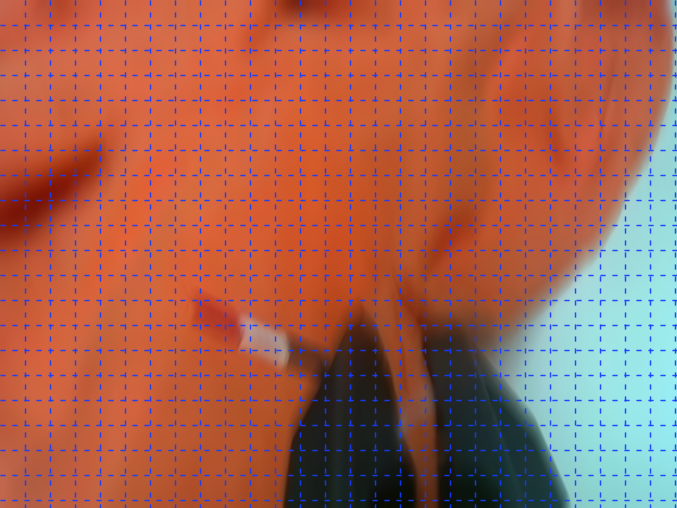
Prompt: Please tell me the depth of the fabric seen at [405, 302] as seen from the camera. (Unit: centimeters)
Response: About 8.2 centimetres.

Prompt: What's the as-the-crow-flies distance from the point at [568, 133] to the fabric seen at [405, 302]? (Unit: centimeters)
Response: About 8.2 centimetres.

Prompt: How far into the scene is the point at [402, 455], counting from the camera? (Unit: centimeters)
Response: About 6.0 centimetres.

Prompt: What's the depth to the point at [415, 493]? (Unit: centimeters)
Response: About 6.0 centimetres.

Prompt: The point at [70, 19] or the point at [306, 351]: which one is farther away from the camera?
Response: The point at [70, 19].

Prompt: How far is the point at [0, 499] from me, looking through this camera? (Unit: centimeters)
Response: About 12.7 centimetres.

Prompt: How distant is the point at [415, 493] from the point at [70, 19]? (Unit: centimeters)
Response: About 23.2 centimetres.

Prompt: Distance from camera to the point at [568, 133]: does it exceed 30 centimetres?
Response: No.

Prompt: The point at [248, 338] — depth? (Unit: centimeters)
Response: About 10.6 centimetres.

